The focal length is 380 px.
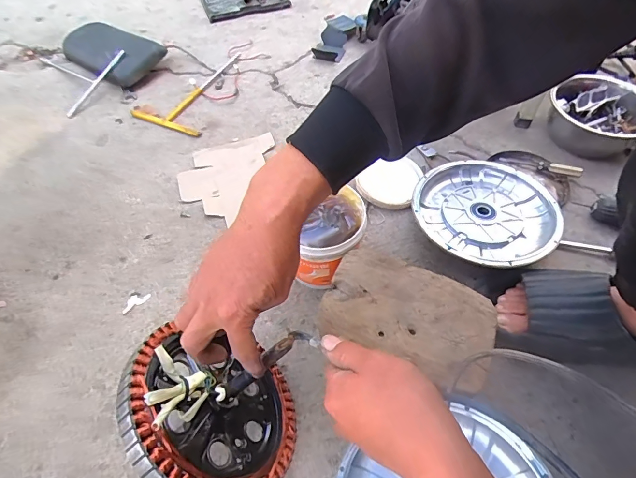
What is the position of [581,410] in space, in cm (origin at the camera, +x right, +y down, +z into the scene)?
(32.1, 20.8, 46.2)

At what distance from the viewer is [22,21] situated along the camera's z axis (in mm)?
1012

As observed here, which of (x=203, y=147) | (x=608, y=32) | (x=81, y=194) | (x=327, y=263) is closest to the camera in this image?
(x=608, y=32)

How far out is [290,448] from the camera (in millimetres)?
408

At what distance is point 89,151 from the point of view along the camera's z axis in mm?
740

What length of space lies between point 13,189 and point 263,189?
62.5 centimetres

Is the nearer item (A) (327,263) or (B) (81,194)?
(A) (327,263)

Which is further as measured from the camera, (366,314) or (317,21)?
(317,21)

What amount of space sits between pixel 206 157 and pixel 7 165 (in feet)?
1.246

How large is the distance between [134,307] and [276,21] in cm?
85.1

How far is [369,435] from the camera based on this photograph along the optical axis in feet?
0.815

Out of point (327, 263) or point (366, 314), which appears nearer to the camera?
point (366, 314)

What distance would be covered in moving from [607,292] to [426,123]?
33.9cm

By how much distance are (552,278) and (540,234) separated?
79 millimetres

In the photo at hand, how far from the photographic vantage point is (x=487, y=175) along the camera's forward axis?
0.639 metres

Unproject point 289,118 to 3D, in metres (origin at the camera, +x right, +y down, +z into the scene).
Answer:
(-0.060, -0.256, 0.804)

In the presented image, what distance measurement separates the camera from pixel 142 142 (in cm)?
75.0

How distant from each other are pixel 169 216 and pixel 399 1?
2.338 ft

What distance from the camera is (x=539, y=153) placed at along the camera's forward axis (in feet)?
2.389

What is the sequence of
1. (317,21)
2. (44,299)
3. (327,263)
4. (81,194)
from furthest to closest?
(317,21)
(81,194)
(44,299)
(327,263)

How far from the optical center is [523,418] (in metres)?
0.460

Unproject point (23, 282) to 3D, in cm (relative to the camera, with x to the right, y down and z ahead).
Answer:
(-44.9, 6.7, 57.9)

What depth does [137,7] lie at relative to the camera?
1044 millimetres
